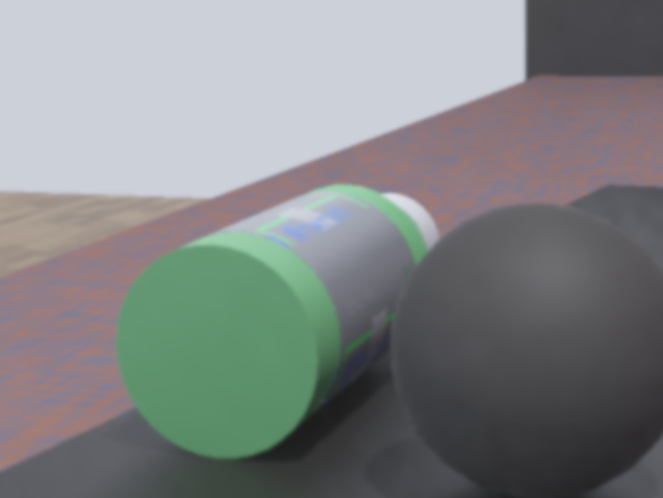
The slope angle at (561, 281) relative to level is 50 degrees.
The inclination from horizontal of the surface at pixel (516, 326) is 66 degrees.
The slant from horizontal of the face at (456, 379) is 90 degrees.
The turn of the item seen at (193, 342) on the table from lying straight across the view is 71 degrees.
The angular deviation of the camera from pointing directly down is 80 degrees.
